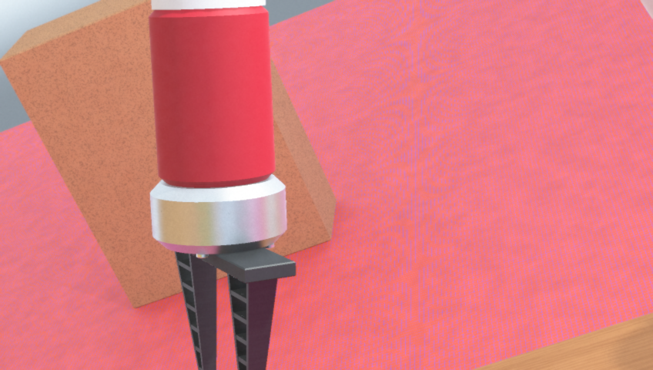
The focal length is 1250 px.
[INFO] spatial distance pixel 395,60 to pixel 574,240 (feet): 5.6
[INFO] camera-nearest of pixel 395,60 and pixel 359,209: pixel 359,209
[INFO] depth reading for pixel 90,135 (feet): 10.2
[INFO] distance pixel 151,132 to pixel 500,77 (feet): 3.8
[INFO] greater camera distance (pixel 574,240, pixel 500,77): pixel 500,77
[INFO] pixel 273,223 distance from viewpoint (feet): 1.7
